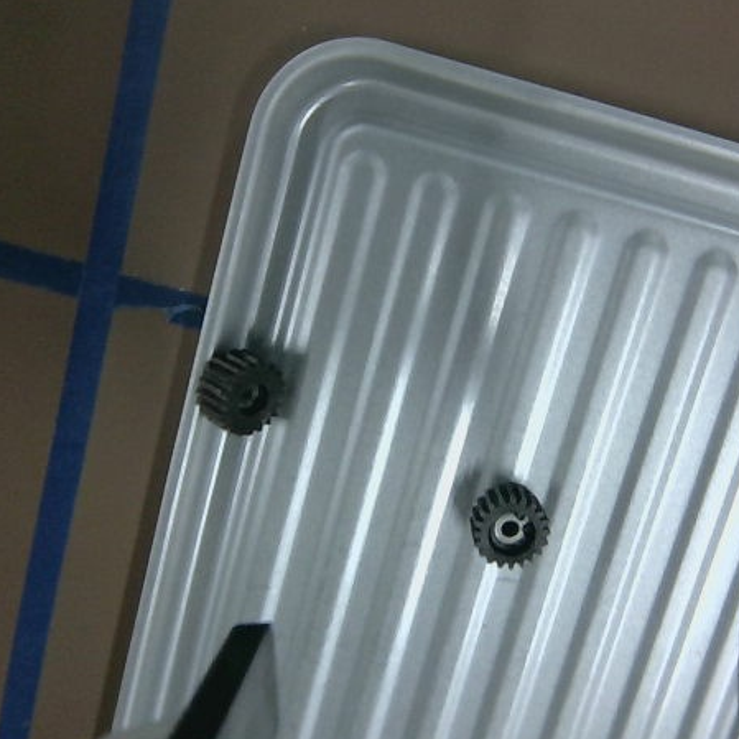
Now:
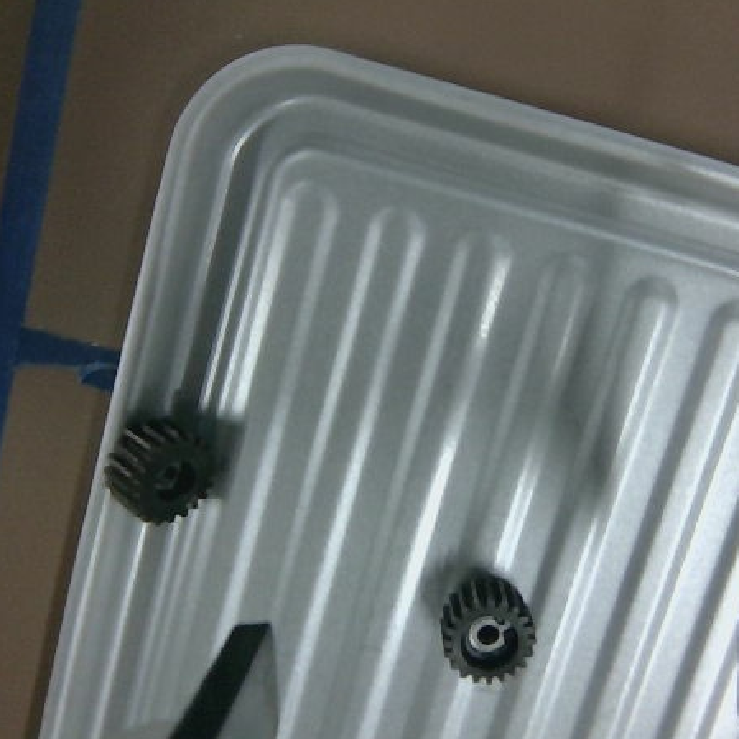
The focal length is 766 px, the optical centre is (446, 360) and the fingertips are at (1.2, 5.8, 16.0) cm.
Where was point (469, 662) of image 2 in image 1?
[495, 550]
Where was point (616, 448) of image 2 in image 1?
[616, 374]
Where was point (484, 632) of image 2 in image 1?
[507, 526]
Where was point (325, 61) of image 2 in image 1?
[379, 51]
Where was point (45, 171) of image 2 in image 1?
[140, 143]
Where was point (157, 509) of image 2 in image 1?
[239, 422]
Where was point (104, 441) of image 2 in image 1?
[194, 368]
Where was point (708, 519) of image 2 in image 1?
[692, 433]
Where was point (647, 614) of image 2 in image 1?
[642, 514]
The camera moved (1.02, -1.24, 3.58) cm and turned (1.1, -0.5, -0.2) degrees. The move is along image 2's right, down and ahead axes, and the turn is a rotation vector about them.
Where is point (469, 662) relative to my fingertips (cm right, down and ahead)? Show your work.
Match in image 1: (495, 550)
Lens distortion: small
Without the rotation = (495, 550) rotated by (-1.1, 0.5, 0.2) degrees = (501, 566)
Disparity in y = 566 - 662 = -96 px
Pixels from centre = 566 - 360 = 206 px
Depth = (focal length × move down - pixels from centre × move ahead) / disparity = (766 × (-1.24) - 206 × 3.58) / (-96) = (-949.84 - 737.48) / (-96) = -1687.32 / (-96) = 17.6 cm
Right of the camera = (x - centre x) × depth / focal length = (469 - 446) × 17.6 / 766 = 0.5 cm
Down from the camera = (y - centre y) × depth / focal length = (662 - 360) × 17.6 / 766 = 6.9 cm
From the fingertips = (right, down, depth) - fingertips = (0.5, 6.9, 17.6) - (1.2, 5.8, 16.0) = (-0.7, 1.1, 1.6) cm
Between the fingers? maybe
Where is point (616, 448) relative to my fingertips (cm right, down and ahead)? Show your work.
Match in image 1: (616, 374)
Lens distortion: small
Without the rotation = (616, 374) rotated by (-1.1, 0.5, 0.2) degrees = (623, 389)
Disparity in y = 389 - 448 = -59 px
Pixels from centre = 389 - 360 = 29 px
Depth = (focal length × move down - pixels from centre × move ahead) / disparity = (766 × (-1.24) - 29 × 3.58) / (-59) = (-949.84 - 103.82) / (-59) = -1053.66 / (-59) = 17.9 cm
Right of the camera = (x - centre x) × depth / focal length = (616 - 446) × 17.9 / 766 = 4.0 cm
Down from the camera = (y - centre y) × depth / focal length = (448 - 360) × 17.9 / 766 = 2.1 cm
From the fingertips = (right, down, depth) - fingertips = (4.0, 2.1, 17.9) - (1.2, 5.8, 16.0) = (2.8, -3.7, 1.9) cm
Between the fingers? no
